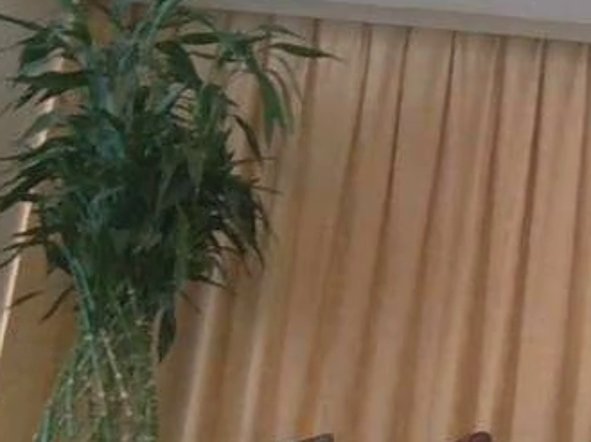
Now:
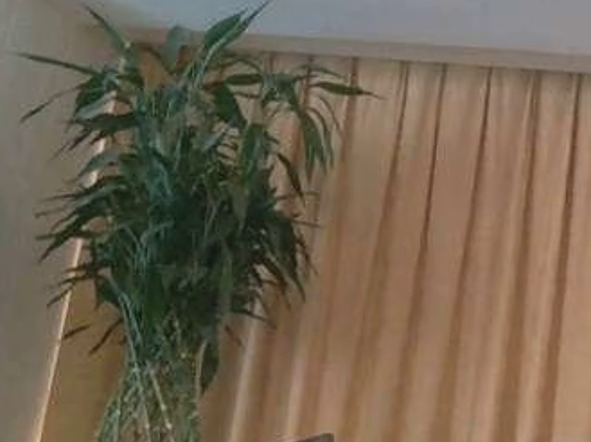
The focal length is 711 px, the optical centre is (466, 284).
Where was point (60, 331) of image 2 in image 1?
[8, 298]
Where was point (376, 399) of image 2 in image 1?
[338, 368]
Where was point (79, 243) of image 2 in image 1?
[27, 207]
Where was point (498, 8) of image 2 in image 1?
out of view
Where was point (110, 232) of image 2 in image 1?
[59, 196]
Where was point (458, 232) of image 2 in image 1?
[422, 199]
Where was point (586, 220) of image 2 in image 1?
[550, 188]
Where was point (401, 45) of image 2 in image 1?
[363, 7]
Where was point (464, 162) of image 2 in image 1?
[428, 128]
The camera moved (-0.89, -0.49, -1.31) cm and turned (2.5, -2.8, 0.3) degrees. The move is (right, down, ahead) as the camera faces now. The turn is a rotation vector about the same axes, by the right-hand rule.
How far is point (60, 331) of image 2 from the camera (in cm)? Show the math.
Match in image 1: (8, 298)
Lens distortion: small
Corrected for the turn = (8, 298) rotated by (-2.5, 2.8, -0.3) degrees = (55, 330)
Shift in x = 55 - 60 = -5 px, too small to triangulate
Depth by eye ≈ 265.9 cm
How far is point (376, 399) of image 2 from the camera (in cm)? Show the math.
Match in image 1: (338, 368)
Lens distortion: small
Corrected for the turn = (338, 368) rotated by (-2.5, 2.8, -0.3) degrees = (373, 399)
Shift in x = 373 - 376 = -3 px, too small to triangulate
Depth by eye ≈ 255.4 cm
